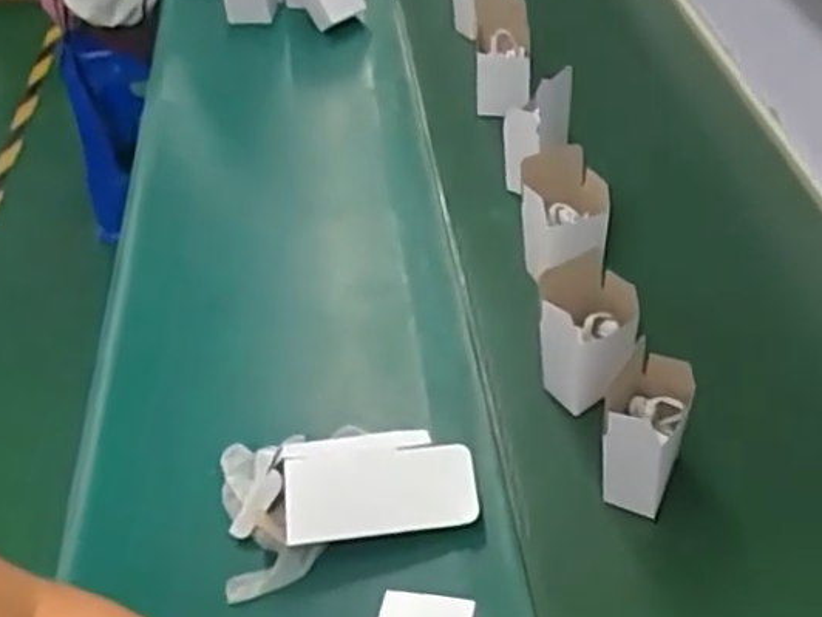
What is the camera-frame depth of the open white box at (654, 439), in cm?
69.8
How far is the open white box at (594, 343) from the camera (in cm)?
75.6
